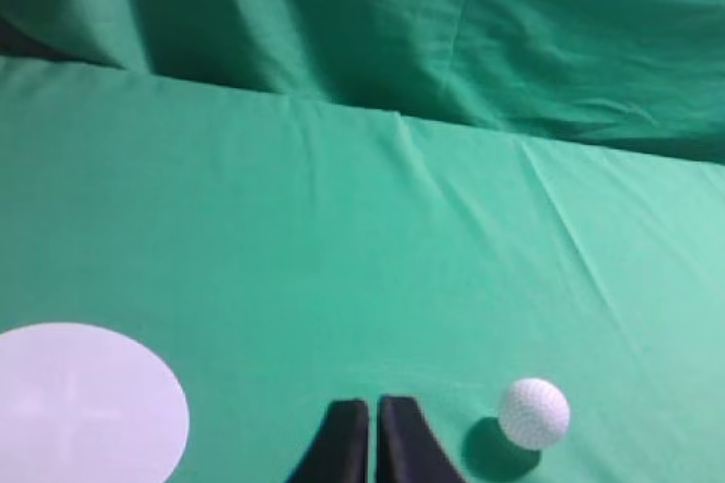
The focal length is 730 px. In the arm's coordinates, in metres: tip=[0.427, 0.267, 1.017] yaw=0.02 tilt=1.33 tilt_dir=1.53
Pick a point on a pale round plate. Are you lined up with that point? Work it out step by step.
Pale round plate: at (60, 419)
Going straight down, the gripper lands: below the image
Offset right in the image ≈ -0.108 m
Offset up in the image ≈ 0.173 m
Image right, in the arm's axes = (cos(yaw), sin(yaw)) = (cos(0.02), sin(0.02)) = (1.000, 0.020)
Image up, in the arm's axes = (-sin(yaw), cos(yaw)) = (-0.020, 1.000)
Move = offset right × image right + offset up × image up = -0.108 × (1.000, 0.020) + 0.173 × (-0.020, 1.000) = (-0.111, 0.171) m
Goal = tip + move = (0.427, 0.267) + (-0.111, 0.171) = (0.316, 0.438) m
Distance to move = √((-0.111)² + 0.171²) = 0.204 m
Lined up (within 0.02 m)? 0.204 ≥ 0.02, so no
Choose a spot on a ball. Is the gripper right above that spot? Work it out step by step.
Ball: at (535, 411)
Going straight down, the gripper lands: below the image
Offset right in the image ≈ 0.140 m
Offset up in the image ≈ 0.209 m
Image right, in the arm's axes = (cos(yaw), sin(yaw)) = (cos(0.02), sin(0.02)) = (1.000, 0.020)
Image up, in the arm's axes = (-sin(yaw), cos(yaw)) = (-0.020, 1.000)
Move = offset right × image right + offset up × image up = 0.140 × (1.000, 0.020) + 0.209 × (-0.020, 1.000) = (0.136, 0.212) m
Goal = tip + move = (0.427, 0.267) + (0.136, 0.212) = (0.563, 0.479) m
Distance to move = √(0.136² + 0.212²) = 0.252 m
Lined up (within 0.02 m)? 0.252 ≥ 0.02, so no
